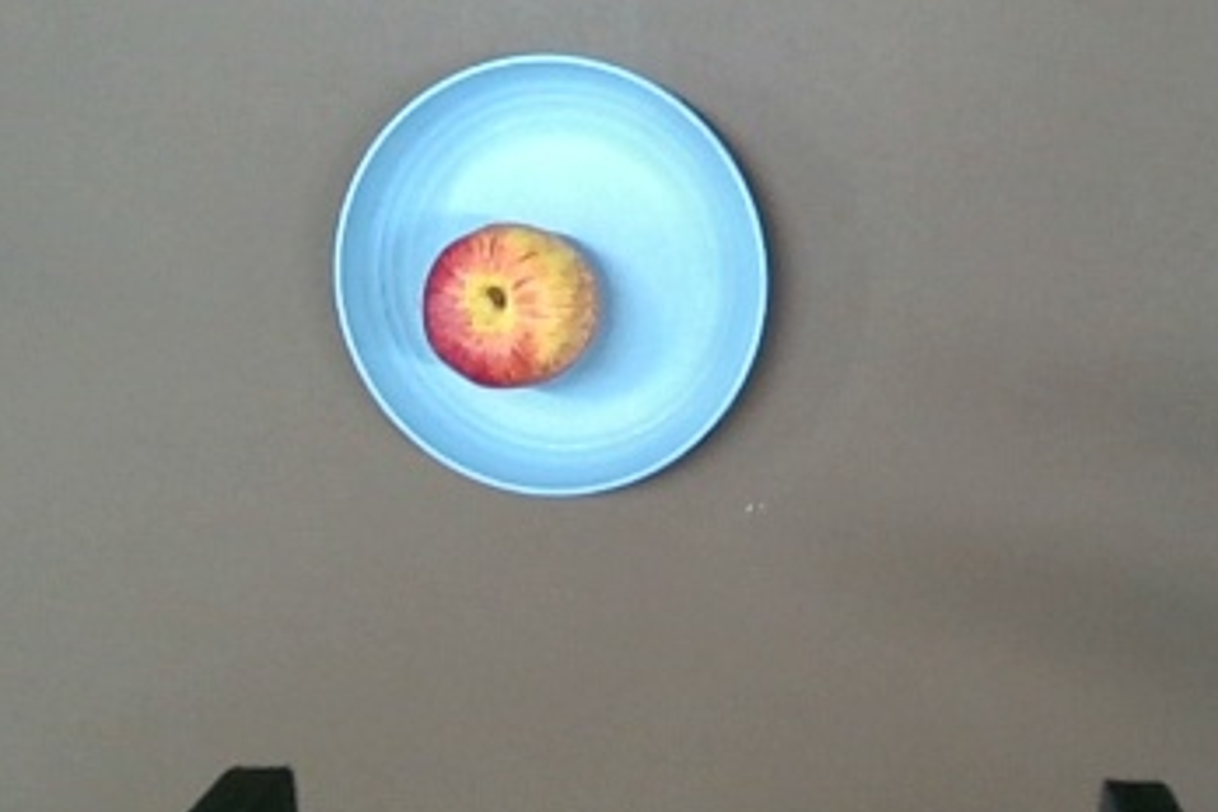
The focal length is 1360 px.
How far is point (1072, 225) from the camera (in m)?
0.609
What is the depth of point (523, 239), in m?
0.572
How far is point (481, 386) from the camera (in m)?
0.587
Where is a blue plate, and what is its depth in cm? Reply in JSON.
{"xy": [558, 141], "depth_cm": 61.9}
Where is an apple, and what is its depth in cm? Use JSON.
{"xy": [512, 299], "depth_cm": 57.1}
